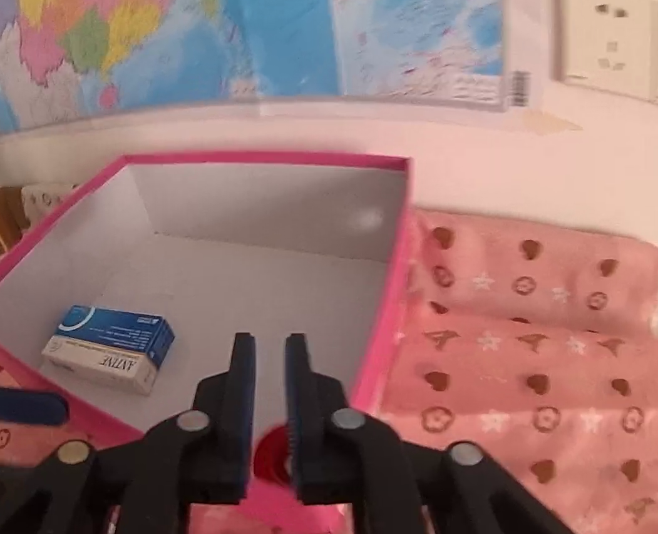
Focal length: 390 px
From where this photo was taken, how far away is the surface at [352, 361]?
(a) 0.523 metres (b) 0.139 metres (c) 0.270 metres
c
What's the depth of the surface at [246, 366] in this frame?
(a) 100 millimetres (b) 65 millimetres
a
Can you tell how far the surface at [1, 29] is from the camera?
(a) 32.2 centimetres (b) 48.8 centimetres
a
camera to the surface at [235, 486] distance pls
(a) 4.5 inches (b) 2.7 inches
b
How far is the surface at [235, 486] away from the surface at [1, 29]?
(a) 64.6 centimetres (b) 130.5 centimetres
a
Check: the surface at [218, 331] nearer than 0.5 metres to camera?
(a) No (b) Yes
b
